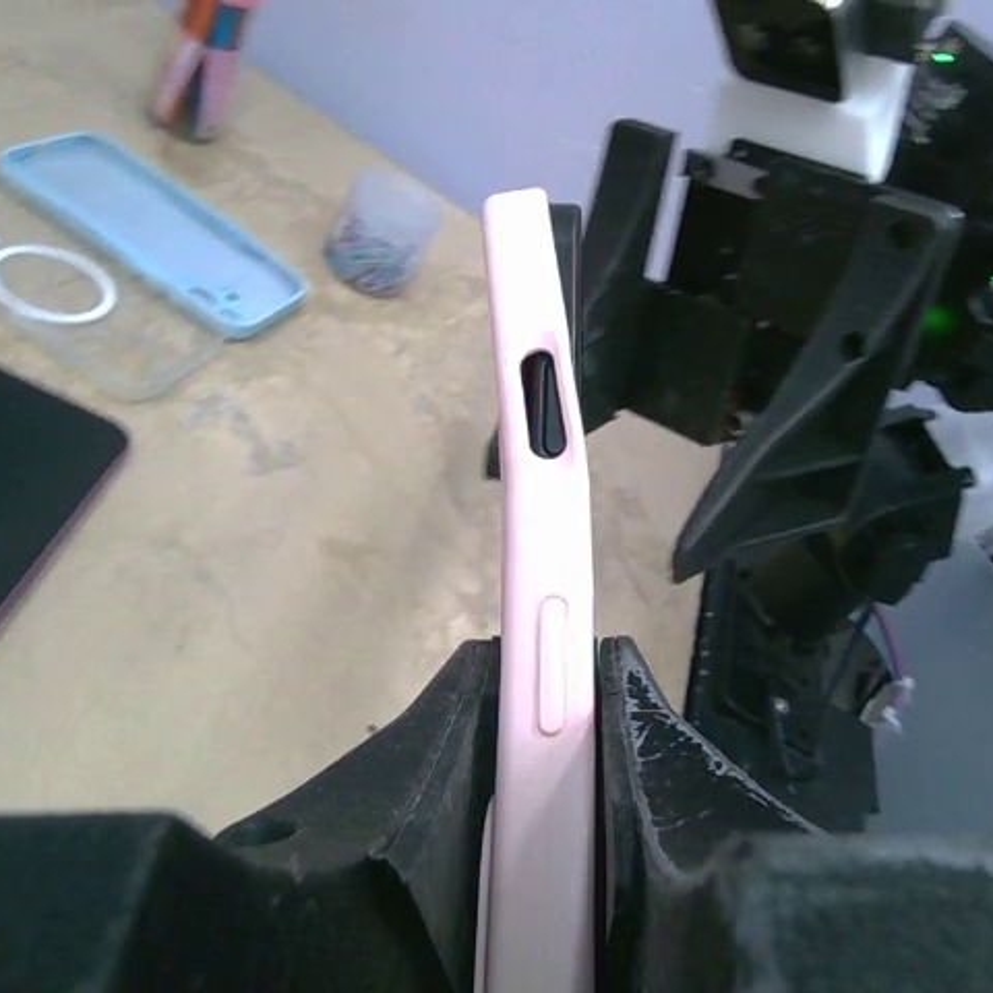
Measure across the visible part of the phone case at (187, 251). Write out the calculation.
Actual span ≈ 15.8 cm
Edge pixels: (32, 142), (281, 317)
Span in the image = √((281 − 32)² + (317 − 142)²) = 304 px
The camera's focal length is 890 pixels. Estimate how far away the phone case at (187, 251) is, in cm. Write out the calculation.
Distance = focal length × actual span / span in the image = 890 × 15.8 / 304 = 46.3 cm
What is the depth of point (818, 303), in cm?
27.7
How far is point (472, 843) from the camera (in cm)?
8.8
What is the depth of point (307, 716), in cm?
35.1
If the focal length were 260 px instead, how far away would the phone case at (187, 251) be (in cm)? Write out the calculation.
Distance = focal length × actual span / span in the image = 260 × 15.8 / 304 = 13.5 cm
